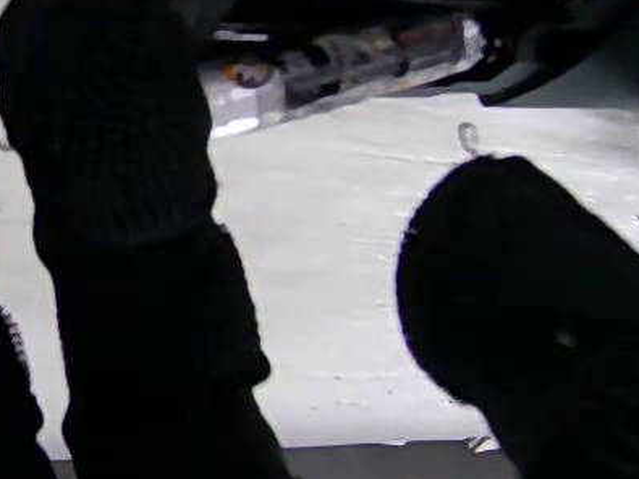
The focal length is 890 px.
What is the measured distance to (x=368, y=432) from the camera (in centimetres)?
55.9

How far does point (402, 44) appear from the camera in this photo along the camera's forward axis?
115 mm

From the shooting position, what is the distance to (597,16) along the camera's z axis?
4.94 inches

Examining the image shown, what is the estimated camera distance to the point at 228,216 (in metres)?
0.19

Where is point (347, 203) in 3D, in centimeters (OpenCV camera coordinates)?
(0.5, -0.8, 20.2)

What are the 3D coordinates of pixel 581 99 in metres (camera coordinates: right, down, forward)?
(0.037, -0.022, 0.149)

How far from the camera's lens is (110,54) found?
0.07 meters

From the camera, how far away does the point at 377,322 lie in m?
0.31

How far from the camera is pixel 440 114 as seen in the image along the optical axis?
17.2 centimetres

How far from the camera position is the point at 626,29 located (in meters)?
0.13

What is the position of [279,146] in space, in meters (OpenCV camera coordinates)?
(-0.008, -0.017, 0.168)

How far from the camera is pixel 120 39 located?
0.07 metres
